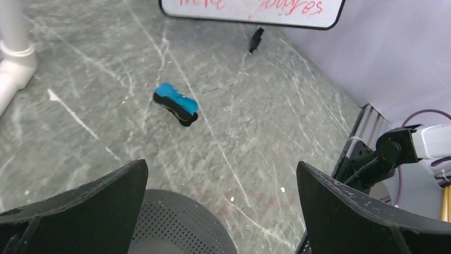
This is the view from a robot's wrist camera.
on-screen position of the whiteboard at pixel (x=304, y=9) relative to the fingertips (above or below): Above
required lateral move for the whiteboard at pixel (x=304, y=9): Right
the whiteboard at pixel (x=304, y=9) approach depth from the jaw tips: 0.353m
